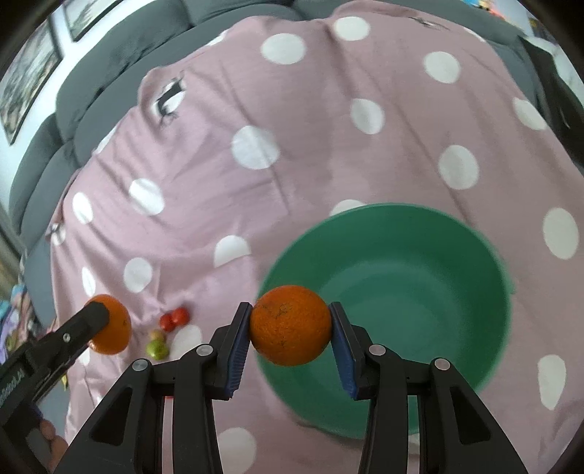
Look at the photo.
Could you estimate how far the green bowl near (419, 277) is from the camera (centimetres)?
It's 21.1 cm away.
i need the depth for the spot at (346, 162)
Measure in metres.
Its depth is about 0.339 m.
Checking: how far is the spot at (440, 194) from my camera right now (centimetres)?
Roughly 27.0 cm.
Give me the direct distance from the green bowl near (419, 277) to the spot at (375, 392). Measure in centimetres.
Around 18.4 cm.
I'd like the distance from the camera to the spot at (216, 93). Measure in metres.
Approximately 0.259 m.
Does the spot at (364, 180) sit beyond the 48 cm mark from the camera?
no
